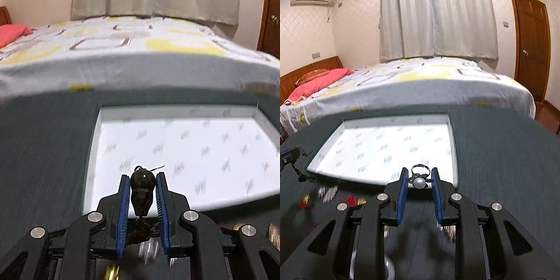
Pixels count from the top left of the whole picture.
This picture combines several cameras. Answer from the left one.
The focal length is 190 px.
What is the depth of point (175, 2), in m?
1.45
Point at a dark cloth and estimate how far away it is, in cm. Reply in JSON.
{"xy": [17, 174], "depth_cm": 24.6}
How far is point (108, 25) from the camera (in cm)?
107.4
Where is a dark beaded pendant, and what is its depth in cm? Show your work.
Position in the image: (141, 192)
Opposite edges: (134, 213), (147, 169)
Size in pixels = sqrt((147 - 134)^2 + (213 - 169)^2) = 46 px
Physical size ≈ 3.0 cm
Distance from the camera = focal length * physical size / size in pixels = 190 * 3.0 / 46 = 12.4 cm
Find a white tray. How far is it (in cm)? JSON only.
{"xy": [207, 153], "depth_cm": 28.6}
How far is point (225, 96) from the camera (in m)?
0.49
